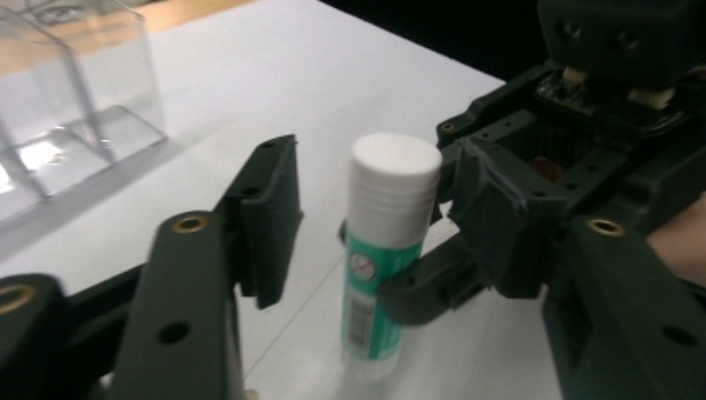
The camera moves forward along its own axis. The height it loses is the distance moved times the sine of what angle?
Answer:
Approximately 46°
